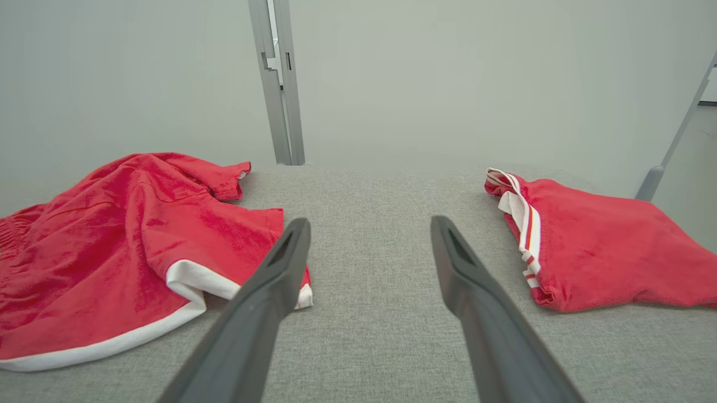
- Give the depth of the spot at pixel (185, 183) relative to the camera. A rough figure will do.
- around 0.35 m
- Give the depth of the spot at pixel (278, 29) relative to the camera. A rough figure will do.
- around 0.64 m
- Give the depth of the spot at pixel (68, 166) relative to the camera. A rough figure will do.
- around 0.80 m
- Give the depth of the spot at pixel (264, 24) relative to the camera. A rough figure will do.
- around 0.63 m
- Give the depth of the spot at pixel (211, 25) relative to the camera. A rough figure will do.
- around 0.63 m
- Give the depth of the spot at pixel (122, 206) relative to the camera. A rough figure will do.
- around 0.30 m
